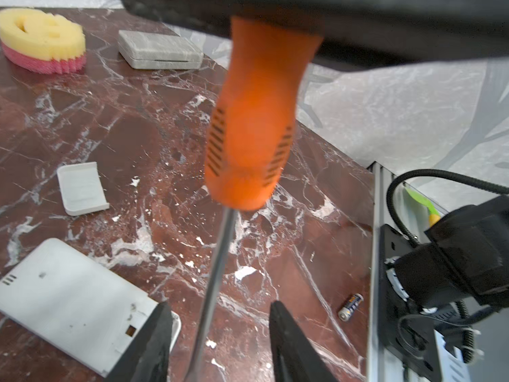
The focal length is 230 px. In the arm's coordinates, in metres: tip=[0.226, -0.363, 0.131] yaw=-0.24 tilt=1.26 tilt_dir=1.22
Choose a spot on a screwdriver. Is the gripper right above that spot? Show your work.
Screwdriver: pixel (251, 123)
Spot straight below the gripper: (219, 316)
Gap right in the image ~ -0.017 m (measured in the arm's xy plane; from this camera angle, the point appears right of the landing spot)
Gap up in the image ~ 0.019 m
Image right, in the arm's axes = (cos(yaw), sin(yaw)) = (cos(-0.24), sin(-0.24)) = (0.971, -0.238)
Image up, in the arm's axes = (-sin(yaw), cos(yaw)) = (0.238, 0.971)
Move = gap right * image right + gap up * image up = -0.017 * (0.971, -0.238) + 0.019 * (0.238, 0.971) = (-0.012, 0.022) m
Goal = tip + move = (0.226, -0.363) + (-0.012, 0.022) = (0.214, -0.341) m
Length of the move = sqrt((-0.012)**2 + 0.022**2) = 0.025 m
Lined up (within 0.02 m)? 0.025 >= 0.02, so no
